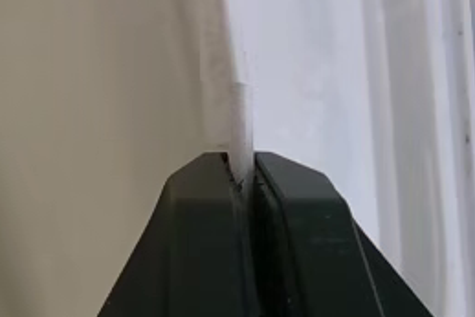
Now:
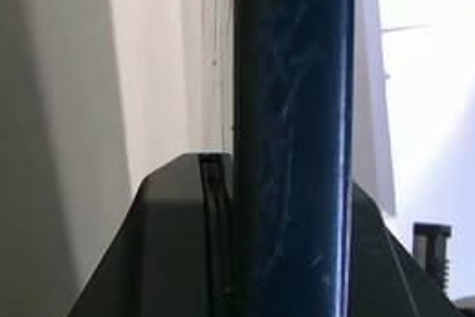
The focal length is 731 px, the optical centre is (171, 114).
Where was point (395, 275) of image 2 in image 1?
on the gripper
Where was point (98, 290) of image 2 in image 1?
on the gripper
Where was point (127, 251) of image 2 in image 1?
on the gripper
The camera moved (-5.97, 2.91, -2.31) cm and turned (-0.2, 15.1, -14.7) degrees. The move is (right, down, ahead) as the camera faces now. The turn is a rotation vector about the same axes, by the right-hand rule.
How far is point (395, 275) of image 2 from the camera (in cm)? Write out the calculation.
In image 1: it moves with the camera, so can't triangulate
Depth by eye ~ 7.2 cm
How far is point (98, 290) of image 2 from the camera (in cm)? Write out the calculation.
In image 1: it moves with the camera, so can't triangulate
Depth by eye ~ 7.0 cm
